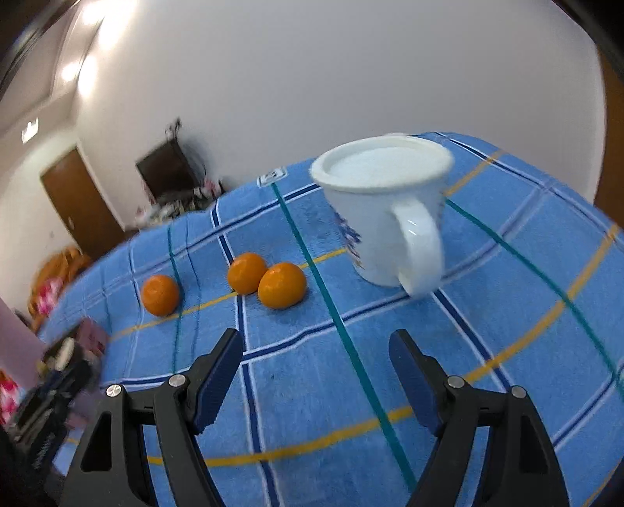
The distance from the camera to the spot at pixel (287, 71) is 839 mm.
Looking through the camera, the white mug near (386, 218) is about 135 mm away.
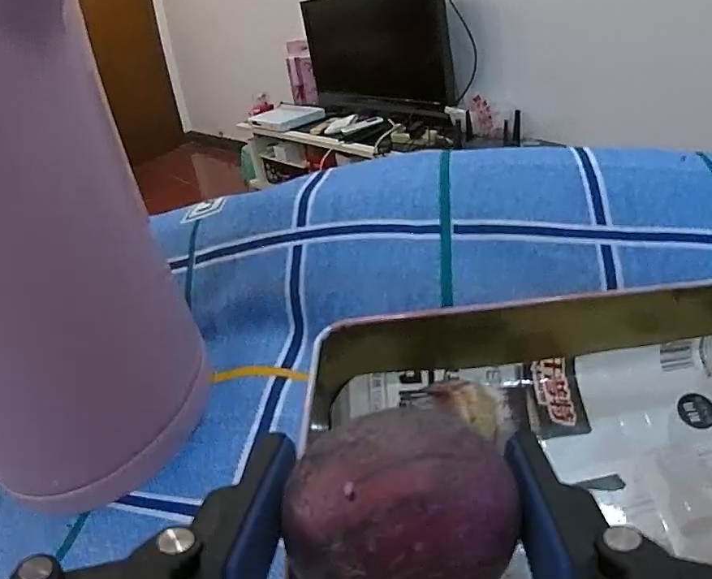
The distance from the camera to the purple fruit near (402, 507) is 80 mm.
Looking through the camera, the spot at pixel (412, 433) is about 91 mm away.
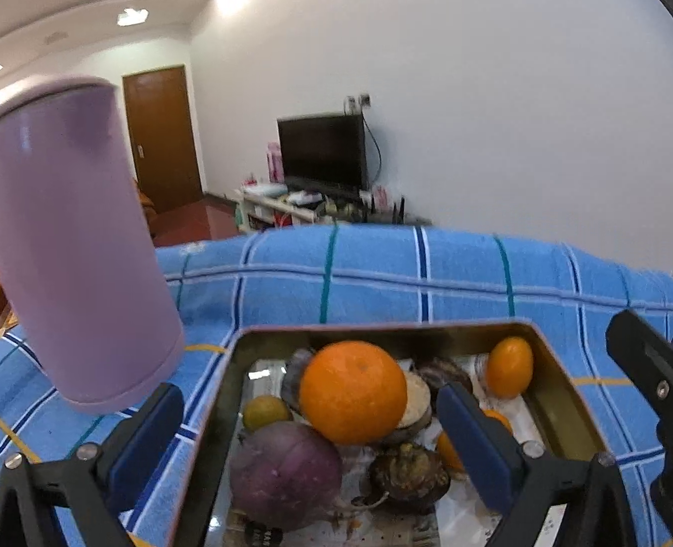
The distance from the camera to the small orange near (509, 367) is 169 mm.
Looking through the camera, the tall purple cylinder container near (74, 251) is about 130 mm away.
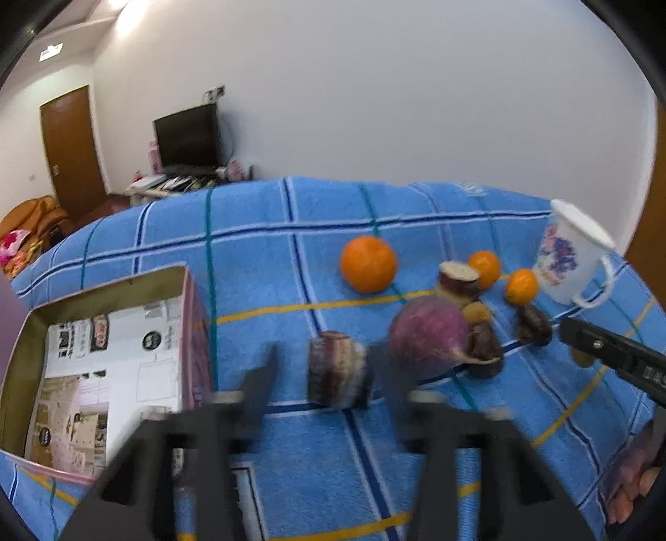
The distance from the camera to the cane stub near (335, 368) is 108 mm.
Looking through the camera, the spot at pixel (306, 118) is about 1116 mm away.
